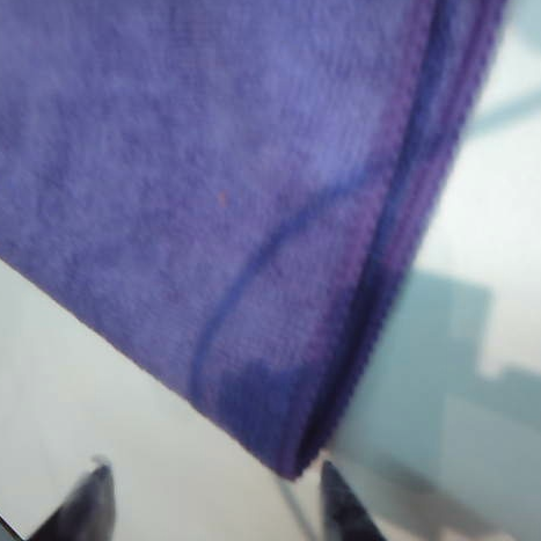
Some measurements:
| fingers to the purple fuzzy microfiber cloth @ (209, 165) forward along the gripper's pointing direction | 6.2 cm |
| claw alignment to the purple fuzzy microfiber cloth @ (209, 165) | 0.7 cm to the left, 3.4 cm up |
